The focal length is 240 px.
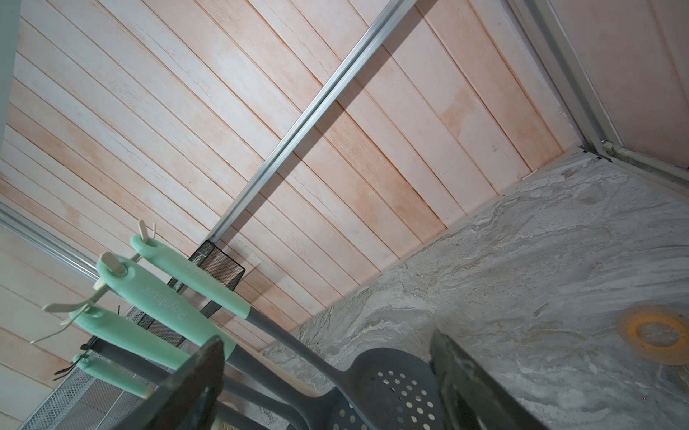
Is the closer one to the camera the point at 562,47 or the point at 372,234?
the point at 562,47

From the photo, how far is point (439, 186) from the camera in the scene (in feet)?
1.722

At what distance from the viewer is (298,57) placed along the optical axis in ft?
1.488

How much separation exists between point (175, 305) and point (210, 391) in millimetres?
138

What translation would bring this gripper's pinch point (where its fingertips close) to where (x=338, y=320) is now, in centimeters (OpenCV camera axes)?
(2.0, 22.7, 56.4)

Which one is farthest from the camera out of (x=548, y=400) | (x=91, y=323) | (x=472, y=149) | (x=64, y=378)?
(x=64, y=378)

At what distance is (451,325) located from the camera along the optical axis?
40.2 centimetres

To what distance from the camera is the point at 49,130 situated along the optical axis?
0.620 m

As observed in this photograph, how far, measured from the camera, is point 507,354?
12.48 inches

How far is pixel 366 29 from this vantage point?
1.362 ft

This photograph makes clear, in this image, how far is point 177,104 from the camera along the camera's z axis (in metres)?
0.540

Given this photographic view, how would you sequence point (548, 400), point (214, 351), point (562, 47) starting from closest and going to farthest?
point (214, 351) → point (548, 400) → point (562, 47)

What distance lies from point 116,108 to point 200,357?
725mm

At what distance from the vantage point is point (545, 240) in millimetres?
369

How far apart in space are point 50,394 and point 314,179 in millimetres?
810

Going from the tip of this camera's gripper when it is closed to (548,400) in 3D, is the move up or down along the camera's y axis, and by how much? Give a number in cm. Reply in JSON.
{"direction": "down", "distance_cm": 14.2}

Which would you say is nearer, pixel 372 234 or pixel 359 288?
pixel 372 234

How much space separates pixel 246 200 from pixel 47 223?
2.450 ft

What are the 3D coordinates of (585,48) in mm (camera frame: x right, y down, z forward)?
(364, -217, 343)

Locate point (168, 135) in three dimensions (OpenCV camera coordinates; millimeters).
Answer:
(-390, -171, 580)

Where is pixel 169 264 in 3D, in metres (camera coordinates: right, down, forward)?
(-0.127, 0.039, 0.191)

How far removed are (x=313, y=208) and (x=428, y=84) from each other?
35.1cm

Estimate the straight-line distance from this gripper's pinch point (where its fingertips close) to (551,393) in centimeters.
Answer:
32.6

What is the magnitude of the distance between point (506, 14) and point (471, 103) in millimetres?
121

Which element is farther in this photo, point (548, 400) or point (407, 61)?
point (407, 61)

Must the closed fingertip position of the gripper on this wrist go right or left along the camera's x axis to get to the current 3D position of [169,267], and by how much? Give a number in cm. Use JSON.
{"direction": "left", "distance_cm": 12.8}

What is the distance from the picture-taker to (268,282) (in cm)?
77.8
